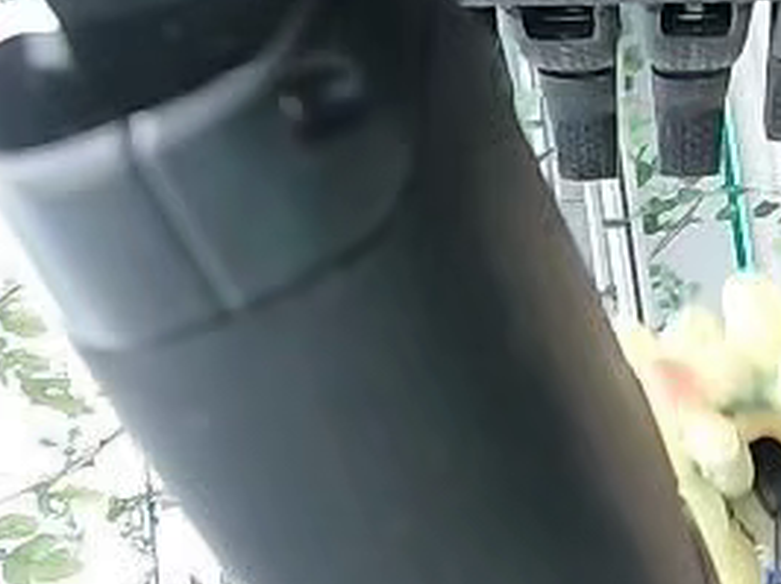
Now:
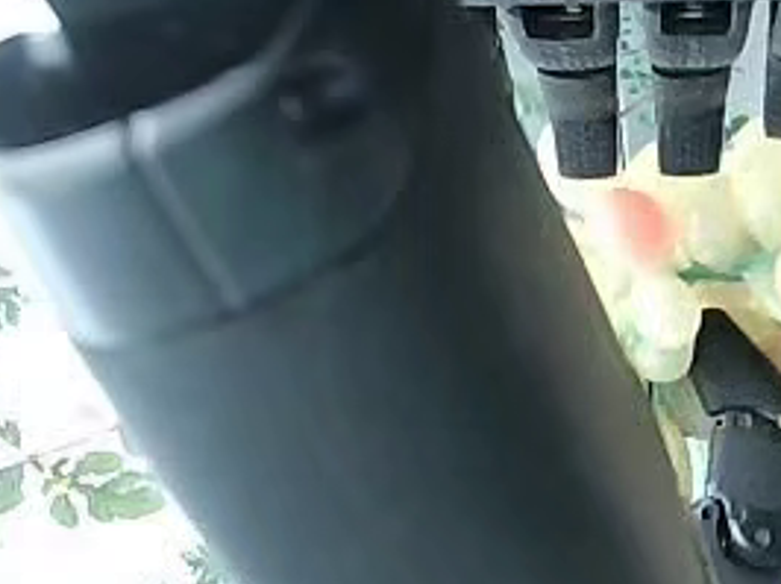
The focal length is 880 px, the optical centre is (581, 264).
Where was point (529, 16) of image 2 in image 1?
on the gripper
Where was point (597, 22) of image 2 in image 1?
on the gripper
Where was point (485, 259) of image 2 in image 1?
on the gripper
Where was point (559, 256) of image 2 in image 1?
on the gripper
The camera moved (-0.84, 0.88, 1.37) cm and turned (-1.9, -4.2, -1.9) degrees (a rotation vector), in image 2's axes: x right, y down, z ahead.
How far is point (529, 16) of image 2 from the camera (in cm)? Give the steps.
Match in image 1: it moves with the camera, so can't triangulate
Depth by eye ≈ 11.8 cm
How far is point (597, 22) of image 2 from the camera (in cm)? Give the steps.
Match in image 1: it moves with the camera, so can't triangulate
Depth by eye ≈ 12.9 cm
